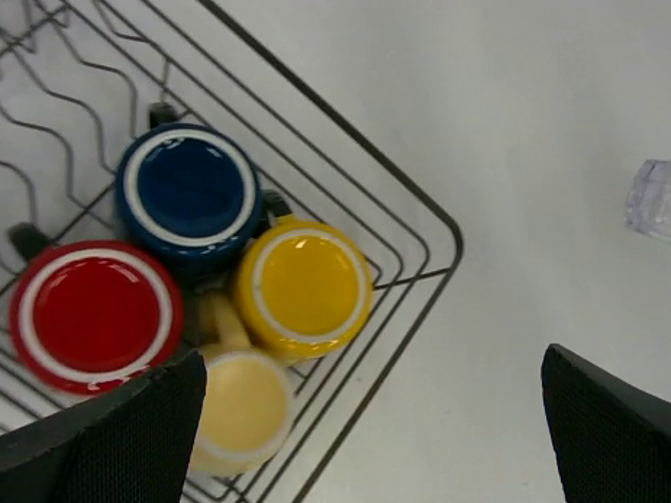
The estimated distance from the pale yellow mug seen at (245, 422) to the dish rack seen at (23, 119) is 10.6 in.
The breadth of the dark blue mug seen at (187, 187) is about 3.2 in.
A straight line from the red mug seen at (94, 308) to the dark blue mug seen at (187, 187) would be 3.3 in long.
